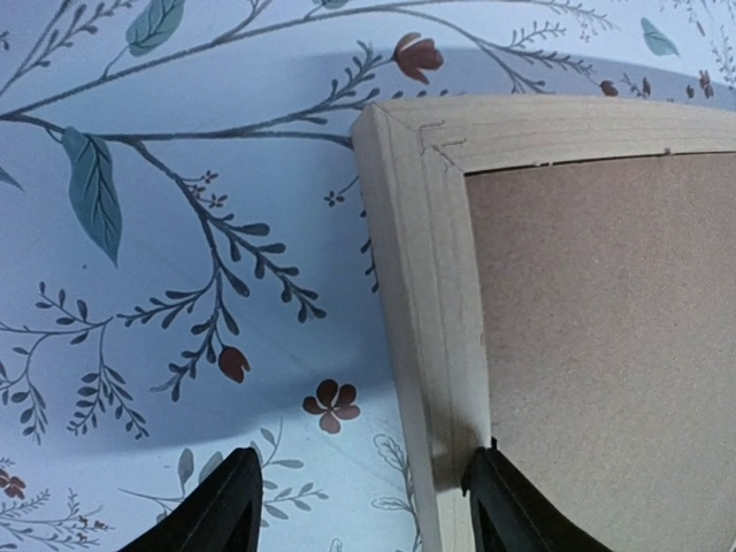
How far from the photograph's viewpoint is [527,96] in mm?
84

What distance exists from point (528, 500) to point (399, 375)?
0.167ft

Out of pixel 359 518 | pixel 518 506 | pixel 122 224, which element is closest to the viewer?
pixel 518 506

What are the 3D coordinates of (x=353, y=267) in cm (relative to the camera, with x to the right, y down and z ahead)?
(-0.3, -0.1, 10.6)

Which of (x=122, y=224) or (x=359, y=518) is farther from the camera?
(x=359, y=518)

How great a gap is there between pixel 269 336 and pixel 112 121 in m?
0.07

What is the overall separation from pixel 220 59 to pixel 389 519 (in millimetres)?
155

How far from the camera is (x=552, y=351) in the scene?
99mm

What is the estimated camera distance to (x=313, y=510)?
113 mm

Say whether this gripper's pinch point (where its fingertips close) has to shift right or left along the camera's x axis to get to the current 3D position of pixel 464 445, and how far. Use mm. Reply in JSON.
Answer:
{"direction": "right", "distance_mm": 25}

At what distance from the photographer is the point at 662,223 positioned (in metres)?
0.11

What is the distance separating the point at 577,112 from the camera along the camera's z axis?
0.09m

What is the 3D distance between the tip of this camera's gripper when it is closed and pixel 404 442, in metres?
0.03

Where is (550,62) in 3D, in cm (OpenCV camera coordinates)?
(6.4, -7.2, 11.2)

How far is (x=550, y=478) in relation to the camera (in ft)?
0.35

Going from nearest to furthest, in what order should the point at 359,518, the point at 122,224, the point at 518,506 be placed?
1. the point at 518,506
2. the point at 122,224
3. the point at 359,518

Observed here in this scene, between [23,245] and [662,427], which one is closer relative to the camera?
[23,245]

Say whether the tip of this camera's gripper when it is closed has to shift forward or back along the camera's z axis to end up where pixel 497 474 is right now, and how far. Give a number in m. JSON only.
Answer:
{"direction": "back", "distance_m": 0.017}

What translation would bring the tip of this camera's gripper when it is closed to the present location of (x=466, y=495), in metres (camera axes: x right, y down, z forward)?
(0.028, 0.010, 0.000)

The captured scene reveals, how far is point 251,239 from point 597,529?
17.8 centimetres

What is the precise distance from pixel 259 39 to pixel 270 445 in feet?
0.38

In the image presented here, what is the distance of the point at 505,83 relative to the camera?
10.9 centimetres

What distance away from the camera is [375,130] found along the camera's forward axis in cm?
7.9

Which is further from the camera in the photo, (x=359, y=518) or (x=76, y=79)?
(x=359, y=518)

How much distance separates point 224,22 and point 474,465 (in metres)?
0.14

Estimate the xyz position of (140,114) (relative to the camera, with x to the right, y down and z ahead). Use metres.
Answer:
(-0.059, -0.042, 0.087)

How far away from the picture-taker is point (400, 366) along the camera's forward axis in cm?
10.3
